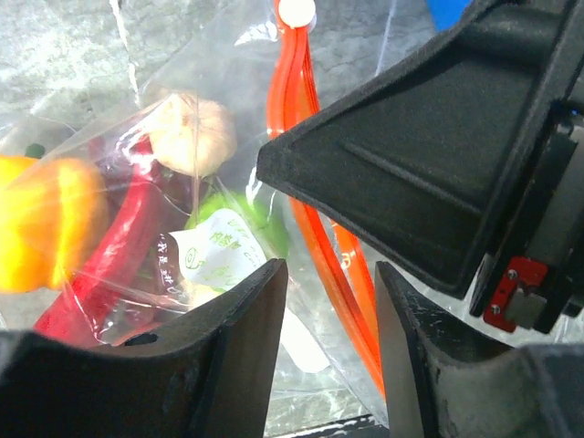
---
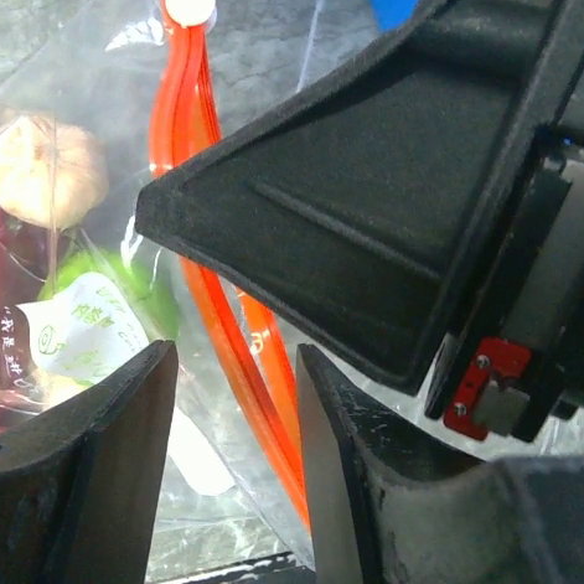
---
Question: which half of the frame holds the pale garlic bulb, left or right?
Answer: left

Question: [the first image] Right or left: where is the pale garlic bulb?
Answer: left

